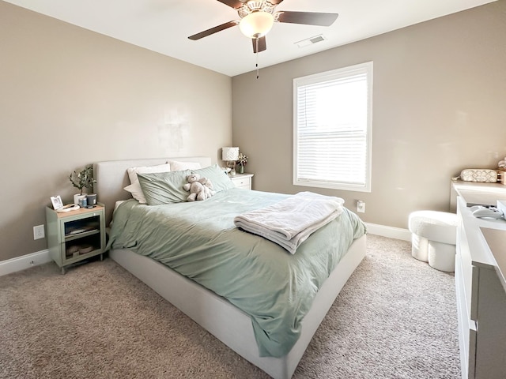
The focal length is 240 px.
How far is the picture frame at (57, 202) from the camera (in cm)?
243.4
